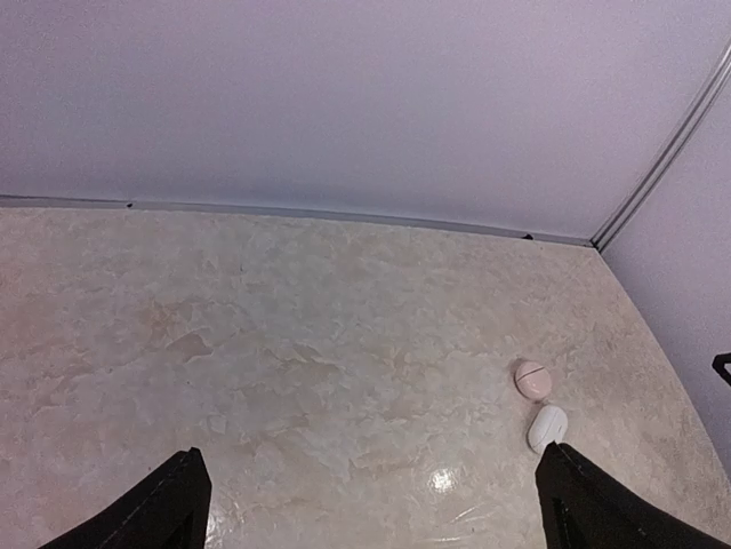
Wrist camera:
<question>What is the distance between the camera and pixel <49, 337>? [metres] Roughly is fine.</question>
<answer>Around 0.29 metres.</answer>
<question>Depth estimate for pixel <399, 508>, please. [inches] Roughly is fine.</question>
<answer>Around 12 inches.</answer>
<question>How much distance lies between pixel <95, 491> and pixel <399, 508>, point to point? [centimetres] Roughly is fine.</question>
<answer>Around 25 centimetres.</answer>
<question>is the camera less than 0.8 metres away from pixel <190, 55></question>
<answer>Yes.</answer>
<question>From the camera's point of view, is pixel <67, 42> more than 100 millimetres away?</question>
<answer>Yes.</answer>
